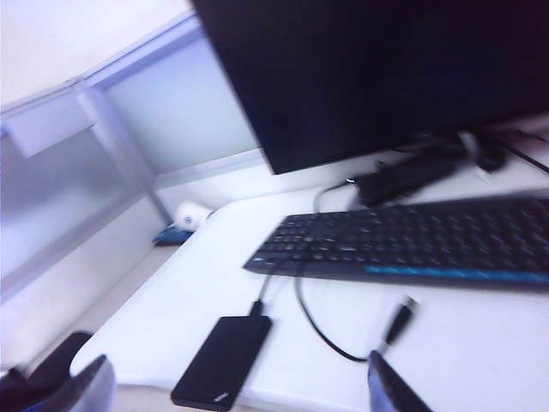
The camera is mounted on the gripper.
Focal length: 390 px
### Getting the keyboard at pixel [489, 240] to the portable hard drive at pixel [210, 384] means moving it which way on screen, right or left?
left

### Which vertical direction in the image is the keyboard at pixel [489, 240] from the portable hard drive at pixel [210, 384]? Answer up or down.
up

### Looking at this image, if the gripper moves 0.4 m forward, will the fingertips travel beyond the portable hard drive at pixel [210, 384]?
Yes

